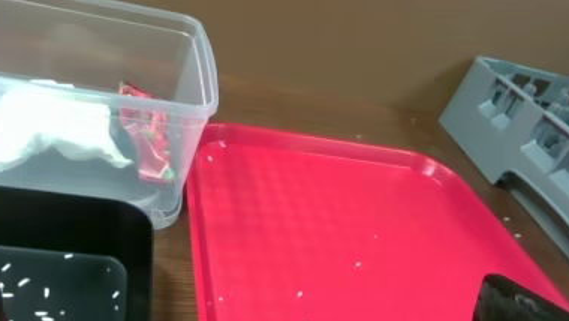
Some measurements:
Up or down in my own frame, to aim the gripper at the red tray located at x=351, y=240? down
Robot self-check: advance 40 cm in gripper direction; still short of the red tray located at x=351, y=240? No
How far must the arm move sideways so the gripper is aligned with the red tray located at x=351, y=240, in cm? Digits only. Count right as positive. 8.8
